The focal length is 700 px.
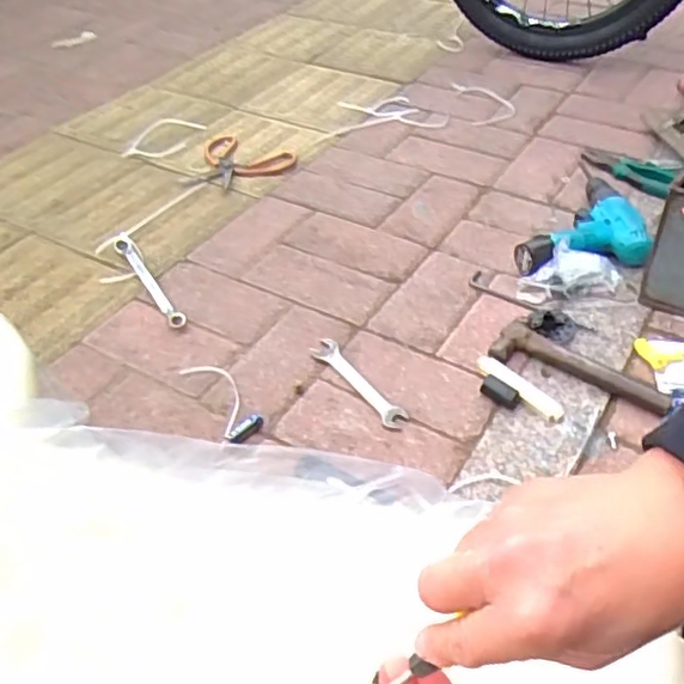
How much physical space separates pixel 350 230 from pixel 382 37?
2.197ft

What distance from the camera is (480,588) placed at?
28.0 cm

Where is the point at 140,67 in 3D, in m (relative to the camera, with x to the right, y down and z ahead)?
(-0.385, -0.524, 1.341)

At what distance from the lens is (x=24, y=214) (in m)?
1.008

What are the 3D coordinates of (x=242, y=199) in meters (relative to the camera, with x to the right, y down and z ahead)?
(-0.149, -0.214, 1.050)

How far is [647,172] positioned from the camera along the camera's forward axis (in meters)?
1.116

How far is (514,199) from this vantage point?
3.503 ft

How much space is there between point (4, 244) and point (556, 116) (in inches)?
36.56

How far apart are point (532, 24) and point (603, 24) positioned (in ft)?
0.424

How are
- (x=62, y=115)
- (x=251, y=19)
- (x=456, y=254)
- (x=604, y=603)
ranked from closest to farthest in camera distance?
(x=604, y=603)
(x=456, y=254)
(x=62, y=115)
(x=251, y=19)

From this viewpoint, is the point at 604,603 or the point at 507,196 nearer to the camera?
the point at 604,603

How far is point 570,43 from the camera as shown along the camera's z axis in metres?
1.344

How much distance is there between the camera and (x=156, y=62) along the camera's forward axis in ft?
4.468

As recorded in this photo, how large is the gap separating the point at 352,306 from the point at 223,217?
0.878ft

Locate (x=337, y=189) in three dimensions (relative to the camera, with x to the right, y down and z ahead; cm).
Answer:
(-0.6, -23.6, 108.7)

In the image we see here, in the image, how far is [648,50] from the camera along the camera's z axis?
1418 mm

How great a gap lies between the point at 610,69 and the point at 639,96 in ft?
0.297

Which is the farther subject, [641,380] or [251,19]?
[251,19]

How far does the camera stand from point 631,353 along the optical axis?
32.89 inches

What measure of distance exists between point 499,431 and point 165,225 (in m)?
0.554

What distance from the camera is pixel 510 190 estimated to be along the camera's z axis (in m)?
1.083

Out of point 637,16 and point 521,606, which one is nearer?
point 521,606

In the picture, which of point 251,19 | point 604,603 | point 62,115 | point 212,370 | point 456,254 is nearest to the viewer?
point 604,603
